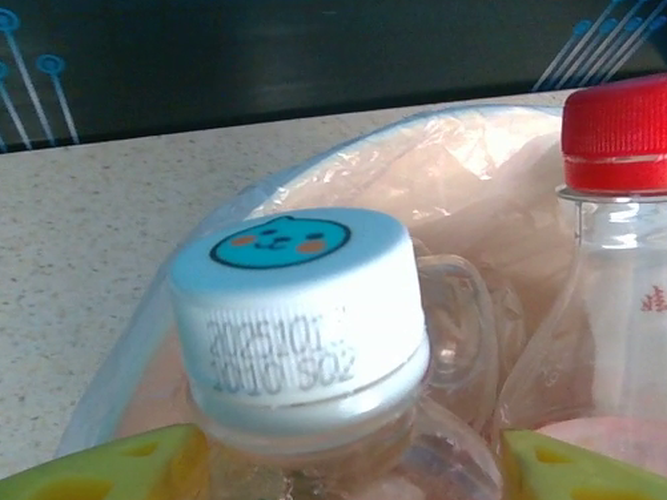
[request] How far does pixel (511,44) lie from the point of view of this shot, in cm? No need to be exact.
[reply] 52 cm.
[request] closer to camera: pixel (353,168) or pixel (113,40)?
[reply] Pixel (353,168).
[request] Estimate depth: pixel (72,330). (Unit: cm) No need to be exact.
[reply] 38 cm.
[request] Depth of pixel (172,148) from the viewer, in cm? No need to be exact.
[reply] 46 cm.
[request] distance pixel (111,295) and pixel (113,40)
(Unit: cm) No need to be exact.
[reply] 19 cm.
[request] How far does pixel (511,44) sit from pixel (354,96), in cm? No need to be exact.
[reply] 17 cm.
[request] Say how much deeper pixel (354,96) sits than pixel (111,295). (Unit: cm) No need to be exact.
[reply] 12 cm.
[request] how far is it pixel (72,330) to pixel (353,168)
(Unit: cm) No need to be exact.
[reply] 32 cm.
